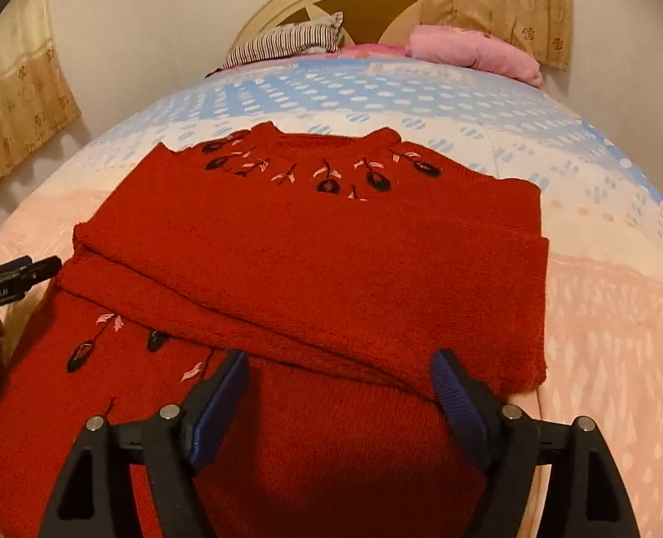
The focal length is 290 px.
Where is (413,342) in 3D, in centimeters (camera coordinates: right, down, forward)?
(3.4, 3.1, 11.5)

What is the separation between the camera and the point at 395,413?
10.4 centimetres

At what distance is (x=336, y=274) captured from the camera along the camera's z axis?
0.145 metres

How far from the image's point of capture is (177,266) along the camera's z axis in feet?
0.515

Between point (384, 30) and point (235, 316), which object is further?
point (384, 30)

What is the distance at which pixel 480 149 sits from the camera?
0.266 metres

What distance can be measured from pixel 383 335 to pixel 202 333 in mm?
87

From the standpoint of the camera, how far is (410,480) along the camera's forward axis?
0.085 meters

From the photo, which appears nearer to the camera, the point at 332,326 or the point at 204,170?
the point at 332,326

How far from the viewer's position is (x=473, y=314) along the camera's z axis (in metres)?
0.120

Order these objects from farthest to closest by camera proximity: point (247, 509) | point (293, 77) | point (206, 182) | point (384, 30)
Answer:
point (384, 30) → point (293, 77) → point (206, 182) → point (247, 509)

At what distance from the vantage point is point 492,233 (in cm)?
15.1

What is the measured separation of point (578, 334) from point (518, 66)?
1.116 metres

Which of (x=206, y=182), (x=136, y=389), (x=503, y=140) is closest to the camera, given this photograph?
(x=136, y=389)

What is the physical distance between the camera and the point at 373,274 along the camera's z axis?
14.3 centimetres

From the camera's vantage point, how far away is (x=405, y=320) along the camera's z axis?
0.123m

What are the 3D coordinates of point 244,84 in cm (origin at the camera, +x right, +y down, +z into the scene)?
(-24.1, -51.1, 65.5)

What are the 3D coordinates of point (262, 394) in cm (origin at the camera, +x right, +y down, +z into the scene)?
(-3.0, 5.4, 11.3)

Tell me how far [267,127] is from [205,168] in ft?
0.298

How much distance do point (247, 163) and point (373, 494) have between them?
27.9cm

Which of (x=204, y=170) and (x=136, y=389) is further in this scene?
(x=204, y=170)

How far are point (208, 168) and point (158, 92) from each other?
6.581ft

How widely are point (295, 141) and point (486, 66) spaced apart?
0.956m
